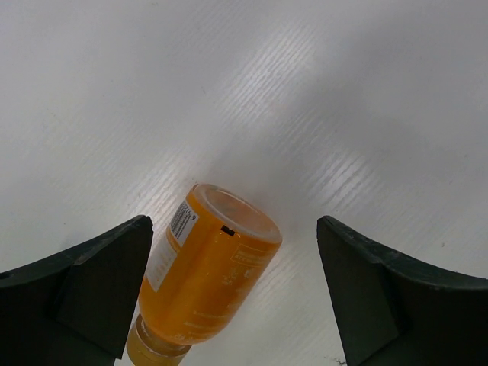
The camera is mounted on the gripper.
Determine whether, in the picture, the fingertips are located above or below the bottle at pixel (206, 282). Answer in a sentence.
The fingertips appear above the bottle at pixel (206, 282) in the picture.

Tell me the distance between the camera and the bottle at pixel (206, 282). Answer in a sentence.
Along the camera's viewing axis, the bottle at pixel (206, 282) is 13.9 centimeters out.

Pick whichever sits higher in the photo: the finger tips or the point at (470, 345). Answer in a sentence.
In the photo, the finger tips appear higher than the point at (470, 345).

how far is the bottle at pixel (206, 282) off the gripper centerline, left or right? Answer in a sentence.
The lateral move that lines the hand up with the bottle at pixel (206, 282) is 1.3 centimeters to the left.

